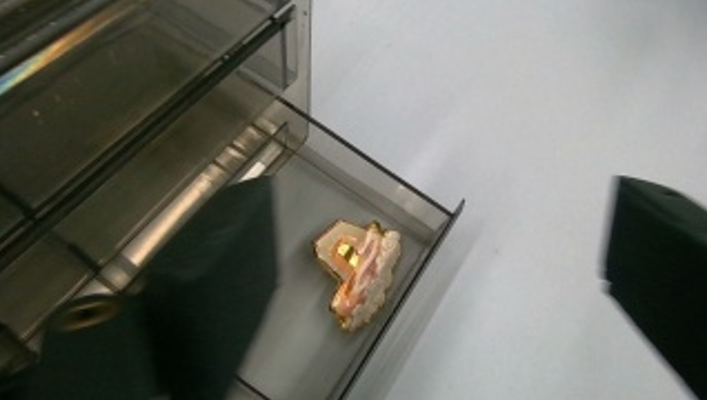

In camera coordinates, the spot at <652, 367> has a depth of 0.166 meters.
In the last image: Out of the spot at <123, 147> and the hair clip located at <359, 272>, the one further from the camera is the hair clip located at <359, 272>.
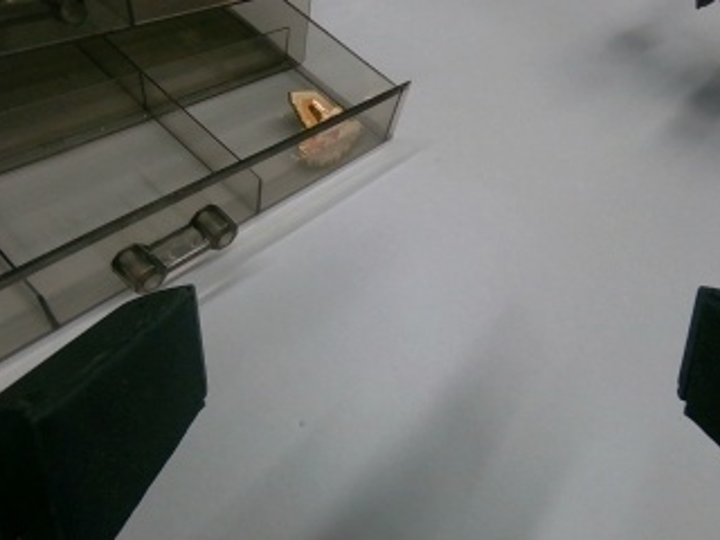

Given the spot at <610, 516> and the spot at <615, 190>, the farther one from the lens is the spot at <615, 190>.
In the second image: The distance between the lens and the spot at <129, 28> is 0.172 meters.
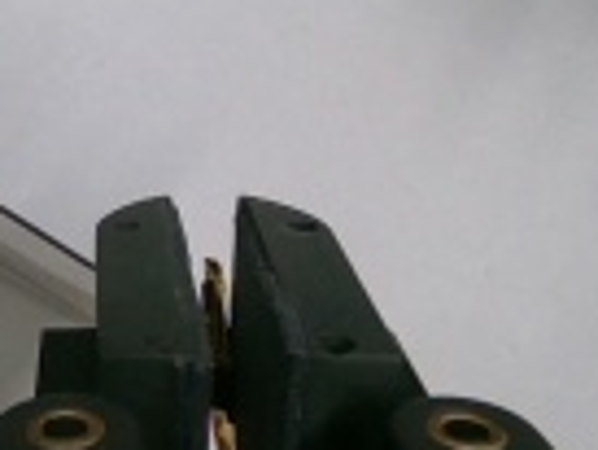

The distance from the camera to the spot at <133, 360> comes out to 0.080 meters.
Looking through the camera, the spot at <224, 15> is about 0.298 meters away.
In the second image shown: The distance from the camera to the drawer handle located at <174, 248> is 0.150 meters.
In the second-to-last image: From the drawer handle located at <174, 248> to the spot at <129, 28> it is 0.082 meters.
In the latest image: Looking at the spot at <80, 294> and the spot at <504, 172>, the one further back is the spot at <504, 172>.
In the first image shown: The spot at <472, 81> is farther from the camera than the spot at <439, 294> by 0.043 meters.
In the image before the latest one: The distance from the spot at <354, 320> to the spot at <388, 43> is 0.185 meters.
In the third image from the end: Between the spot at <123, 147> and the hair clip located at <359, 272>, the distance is 0.083 meters.
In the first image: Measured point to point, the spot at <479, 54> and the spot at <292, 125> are 0.105 meters apart.
